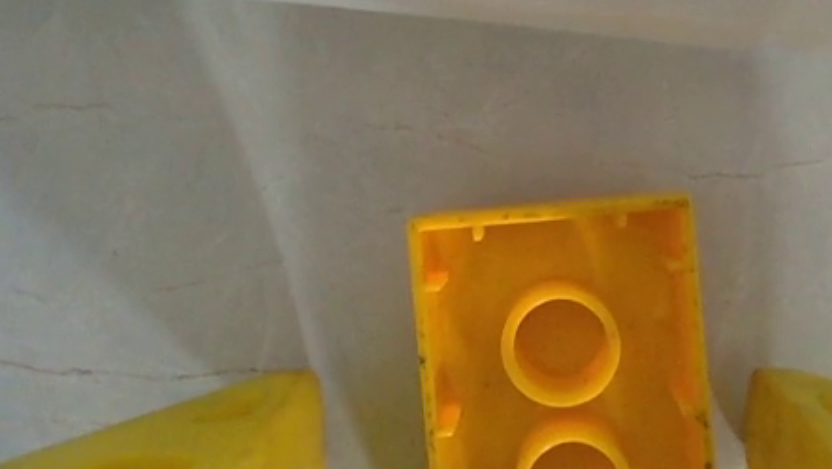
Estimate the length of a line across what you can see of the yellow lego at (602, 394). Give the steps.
Physical size ≈ 3.1 cm
Edges: (425, 409), (706, 386)
Apparent size = √((706 - 425)² + (409 - 386)²) = 282 px
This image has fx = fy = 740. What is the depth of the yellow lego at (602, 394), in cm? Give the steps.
Depth = focal length · physical size / apparent size = 740 · 3.1 / 282 = 8.1 cm
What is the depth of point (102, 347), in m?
0.095
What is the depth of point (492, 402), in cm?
8.5
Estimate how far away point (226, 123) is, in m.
0.096
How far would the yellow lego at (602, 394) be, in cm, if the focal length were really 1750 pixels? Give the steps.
Depth = focal length · physical size / apparent size = 1750 · 3.1 / 282 = 19.2 cm
